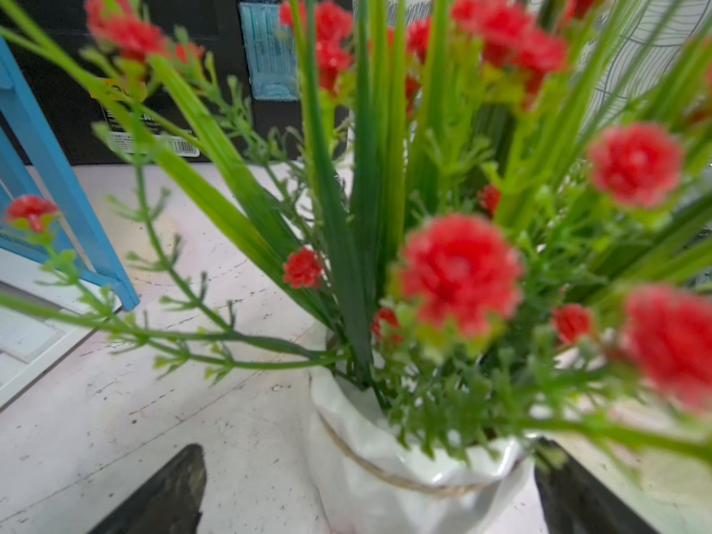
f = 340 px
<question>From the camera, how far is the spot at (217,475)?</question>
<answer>Estimated at 6.0 in.</answer>
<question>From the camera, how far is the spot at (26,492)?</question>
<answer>Estimated at 5.8 in.</answer>
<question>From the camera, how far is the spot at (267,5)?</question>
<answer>Estimated at 11.2 in.</answer>
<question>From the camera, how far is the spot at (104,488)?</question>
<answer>Estimated at 5.9 in.</answer>
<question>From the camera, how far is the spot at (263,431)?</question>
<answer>Estimated at 6.6 in.</answer>
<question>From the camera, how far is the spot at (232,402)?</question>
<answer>Estimated at 7.0 in.</answer>
